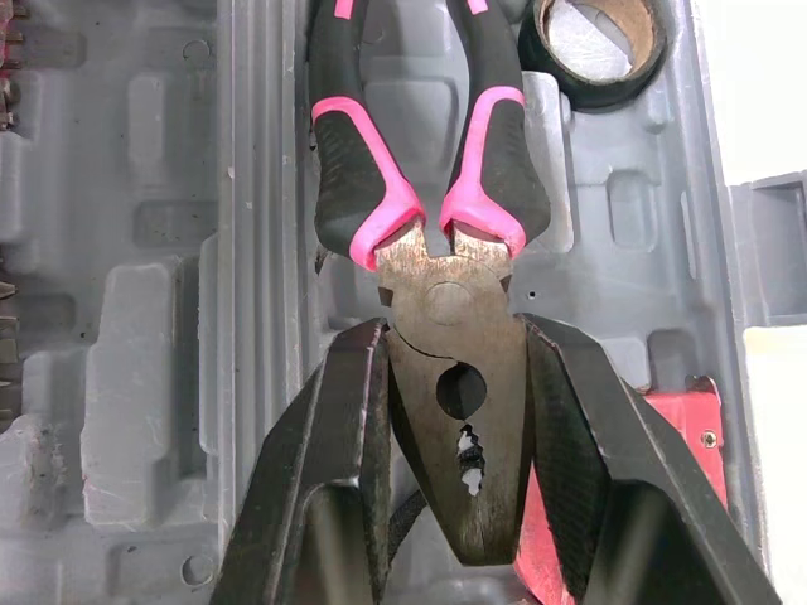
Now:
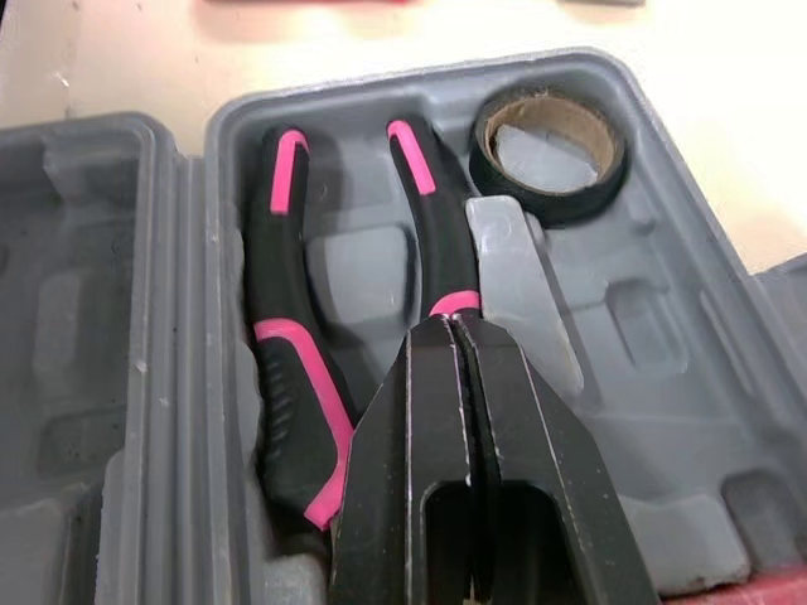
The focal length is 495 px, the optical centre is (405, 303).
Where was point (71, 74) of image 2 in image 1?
out of view
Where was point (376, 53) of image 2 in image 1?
out of view
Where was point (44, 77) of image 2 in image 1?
out of view
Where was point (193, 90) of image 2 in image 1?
out of view
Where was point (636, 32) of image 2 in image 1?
out of view
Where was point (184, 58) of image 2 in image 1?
out of view
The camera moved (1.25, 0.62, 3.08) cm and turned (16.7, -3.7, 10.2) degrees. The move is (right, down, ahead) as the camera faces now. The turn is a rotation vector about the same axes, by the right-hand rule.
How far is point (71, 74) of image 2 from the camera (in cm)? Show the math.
Same point in image 1: out of view, so can't triangulate
Depth by eye ≈ 17.2 cm
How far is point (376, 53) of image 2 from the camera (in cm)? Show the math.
Same point in image 1: out of view, so can't triangulate
Depth by eye ≈ 17.0 cm
